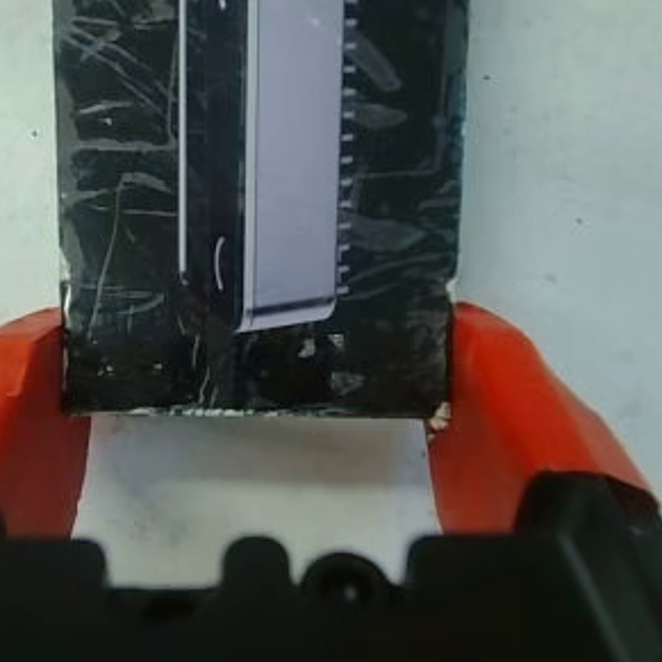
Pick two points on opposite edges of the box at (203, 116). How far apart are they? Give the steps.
Physical span: about 5.8 cm
Edges: (58, 116), (462, 116)
Span in pixels = 462 - 58 = 404 px
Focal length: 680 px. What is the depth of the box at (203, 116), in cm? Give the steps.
Distance from the camera = focal length * physical span / span in pixels = 680 * 5.8 / 404 = 9.8 cm
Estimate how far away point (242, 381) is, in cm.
10.1
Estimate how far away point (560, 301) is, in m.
0.13
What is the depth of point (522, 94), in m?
0.13
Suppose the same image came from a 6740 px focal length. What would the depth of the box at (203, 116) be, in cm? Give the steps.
Distance from the camera = focal length * physical span / span in pixels = 6740 * 5.8 / 404 = 96.8 cm
